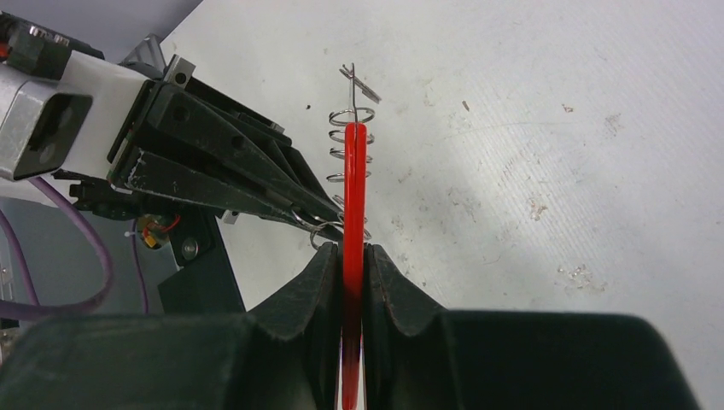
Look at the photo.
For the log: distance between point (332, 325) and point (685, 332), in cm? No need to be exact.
32 centimetres
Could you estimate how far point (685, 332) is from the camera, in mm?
282 millimetres
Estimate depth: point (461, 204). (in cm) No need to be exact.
37 centimetres
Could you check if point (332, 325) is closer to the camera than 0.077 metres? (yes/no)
no
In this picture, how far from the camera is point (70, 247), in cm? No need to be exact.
64 centimetres
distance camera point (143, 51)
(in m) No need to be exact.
0.61 metres
